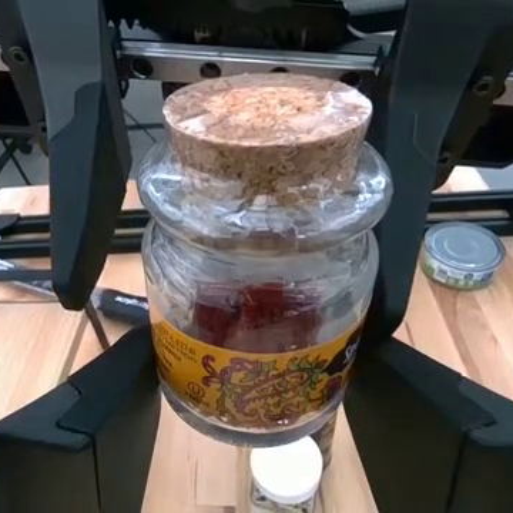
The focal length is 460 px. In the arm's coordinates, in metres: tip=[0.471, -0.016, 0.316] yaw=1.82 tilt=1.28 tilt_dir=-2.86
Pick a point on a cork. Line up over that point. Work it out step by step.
Cork: at (267, 130)
Where the gripper would land: (254, 341)
Offset right in the image ≈ 0.003 m
Offset up in the image ≈ -0.017 m, ignoring height (the point only appears above the landing spot because of the viewpoint)
Image right, in the arm's axes = (cos(yaw), sin(yaw)) = (cos(1.82), sin(1.82)) = (-0.247, 0.969)
Image up, in the arm's axes = (-sin(yaw), cos(yaw)) = (-0.969, -0.247)
Move = offset right * image right + offset up * image up = 0.003 * (-0.247, 0.969) + (-0.017) * (-0.969, -0.247) = (0.016, 0.007) m
New position = tip + move = (0.471, -0.016) + (0.016, 0.007) = (0.487, -0.009) m
Distance to move = sqrt(0.016^2 + 0.007^2) = 0.017 m
Lined up already (within 0.02 m)? 0.017 < 0.02, so yes
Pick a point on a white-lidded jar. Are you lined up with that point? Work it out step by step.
White-lidded jar: at (285, 465)
Where the gripper would land: (254, 341)
Offset right in the image ≈ 0.016 m
Offset up in the image ≈ 0.078 m, ignoring height (the point only appears below the landing spot because of the viewpoint)
Image right, in the arm's axes = (cos(yaw), sin(yaw)) = (cos(1.82), sin(1.82)) = (-0.247, 0.969)
Image up, in the arm's axes = (-sin(yaw), cos(yaw)) = (-0.969, -0.247)
Move = offset right * image right + offset up * image up = 0.016 * (-0.247, 0.969) + 0.078 * (-0.969, -0.247) = (-0.080, -0.004) m
New position = tip + move = (0.471, -0.016) + (-0.080, -0.004) = (0.391, -0.020) m
Distance to move = sqrt((-0.080)^2 + (-0.004)^2) = 0.080 m
Lined up (within 0.02 m)? 0.080 >= 0.02, so no
